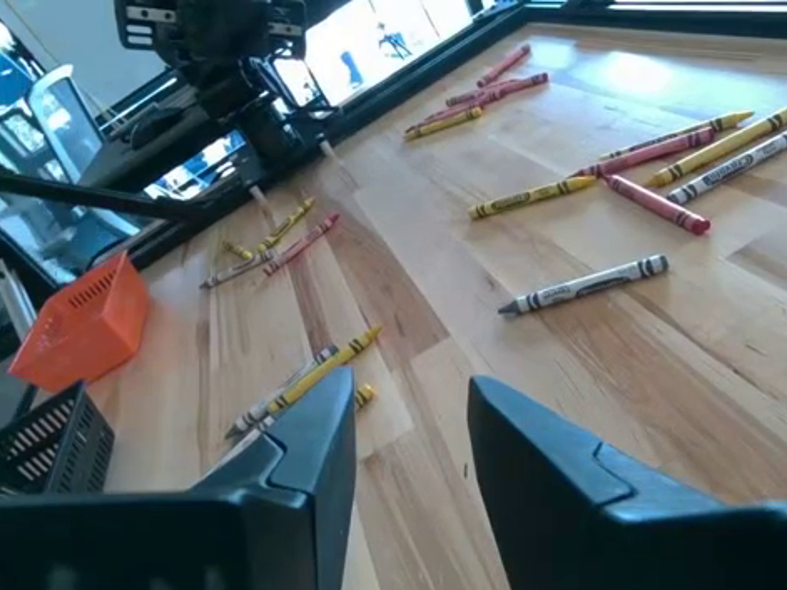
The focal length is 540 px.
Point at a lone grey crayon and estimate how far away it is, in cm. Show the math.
Location: (585, 288)
Endpoints: (498, 312), (668, 261)
Span in pixels = √((668 − 498)² + (312 − 261)²) = 177 px
True span ≈ 9.2 cm
Depth = focal length × true span / span in pixels = 540 × 9.2 / 177 = 28.1 cm
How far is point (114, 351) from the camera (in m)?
0.517
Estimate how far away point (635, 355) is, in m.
0.256
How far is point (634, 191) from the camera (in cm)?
33.4
